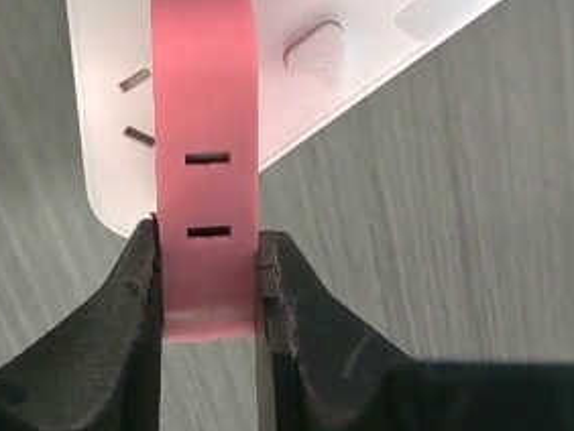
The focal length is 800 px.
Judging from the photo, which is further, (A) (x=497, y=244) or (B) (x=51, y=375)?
(A) (x=497, y=244)

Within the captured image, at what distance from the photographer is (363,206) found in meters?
0.258

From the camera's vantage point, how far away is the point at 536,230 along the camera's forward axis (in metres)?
0.280

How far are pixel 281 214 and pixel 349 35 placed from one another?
0.291ft

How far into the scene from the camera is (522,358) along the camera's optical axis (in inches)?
12.05

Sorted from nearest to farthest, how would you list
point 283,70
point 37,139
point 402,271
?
1. point 283,70
2. point 37,139
3. point 402,271

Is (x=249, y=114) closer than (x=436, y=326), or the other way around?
(x=249, y=114)

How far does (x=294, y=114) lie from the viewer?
178 millimetres

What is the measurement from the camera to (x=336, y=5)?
0.565ft

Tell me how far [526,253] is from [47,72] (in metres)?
0.172

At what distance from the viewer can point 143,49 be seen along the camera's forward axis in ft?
0.525

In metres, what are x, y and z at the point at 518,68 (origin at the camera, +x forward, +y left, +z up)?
(0.249, -0.071, 0.046)

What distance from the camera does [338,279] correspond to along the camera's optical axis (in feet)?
0.884

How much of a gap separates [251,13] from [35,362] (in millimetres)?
71

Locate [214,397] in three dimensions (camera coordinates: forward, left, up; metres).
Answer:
(0.279, 0.025, -0.062)

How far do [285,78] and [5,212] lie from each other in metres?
0.103

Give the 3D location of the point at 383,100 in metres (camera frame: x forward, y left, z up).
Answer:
(0.242, -0.029, 0.035)

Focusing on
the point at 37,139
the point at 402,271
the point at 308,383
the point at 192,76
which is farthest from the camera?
the point at 402,271

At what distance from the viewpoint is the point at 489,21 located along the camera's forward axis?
0.783ft

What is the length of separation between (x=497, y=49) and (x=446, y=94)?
0.80 inches

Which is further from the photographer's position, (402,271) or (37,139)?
(402,271)

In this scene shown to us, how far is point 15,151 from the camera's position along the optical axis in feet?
0.726
